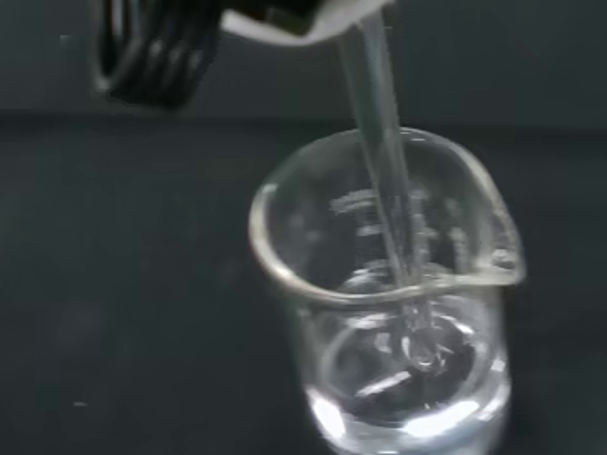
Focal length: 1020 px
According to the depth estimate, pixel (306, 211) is 31.4 cm from the camera.
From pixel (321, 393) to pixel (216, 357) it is 6.6 cm.
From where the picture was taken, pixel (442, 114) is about 44.8 cm away.
